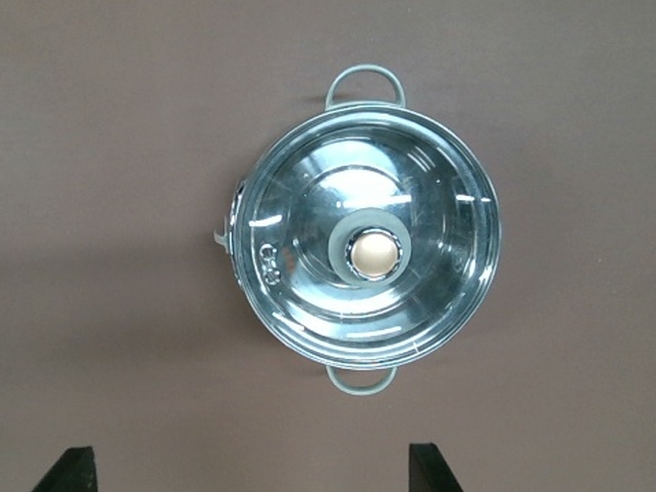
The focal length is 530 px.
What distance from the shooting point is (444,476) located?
0.421 ft

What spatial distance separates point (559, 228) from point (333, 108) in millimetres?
319

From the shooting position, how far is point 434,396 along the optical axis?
2.129 feet

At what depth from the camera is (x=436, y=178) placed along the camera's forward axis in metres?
0.514

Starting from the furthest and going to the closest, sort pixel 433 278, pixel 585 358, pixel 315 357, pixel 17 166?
pixel 585 358, pixel 17 166, pixel 433 278, pixel 315 357

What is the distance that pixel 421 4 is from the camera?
577mm

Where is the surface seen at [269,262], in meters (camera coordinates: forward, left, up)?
(0.514, 0.058, -0.016)

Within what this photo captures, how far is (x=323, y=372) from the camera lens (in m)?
0.637

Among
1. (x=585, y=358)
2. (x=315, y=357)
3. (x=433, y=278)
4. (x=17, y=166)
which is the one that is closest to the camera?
(x=315, y=357)

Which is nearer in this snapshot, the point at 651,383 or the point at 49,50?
the point at 49,50

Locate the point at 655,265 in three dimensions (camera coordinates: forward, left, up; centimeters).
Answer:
(63.9, -37.8, -2.3)

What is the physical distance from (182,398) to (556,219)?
0.487m

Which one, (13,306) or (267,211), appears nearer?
(267,211)

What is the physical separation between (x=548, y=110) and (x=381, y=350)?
32.6cm

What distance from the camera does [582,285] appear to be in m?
0.638

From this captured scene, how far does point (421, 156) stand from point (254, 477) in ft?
1.443

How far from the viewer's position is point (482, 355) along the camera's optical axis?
0.644m

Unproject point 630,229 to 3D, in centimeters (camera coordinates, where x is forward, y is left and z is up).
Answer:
(63.0, -34.5, 1.8)

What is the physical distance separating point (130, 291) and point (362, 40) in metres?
0.384

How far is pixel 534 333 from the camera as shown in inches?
25.33

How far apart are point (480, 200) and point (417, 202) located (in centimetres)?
7.6

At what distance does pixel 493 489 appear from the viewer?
0.673 m

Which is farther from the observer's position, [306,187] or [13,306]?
[13,306]
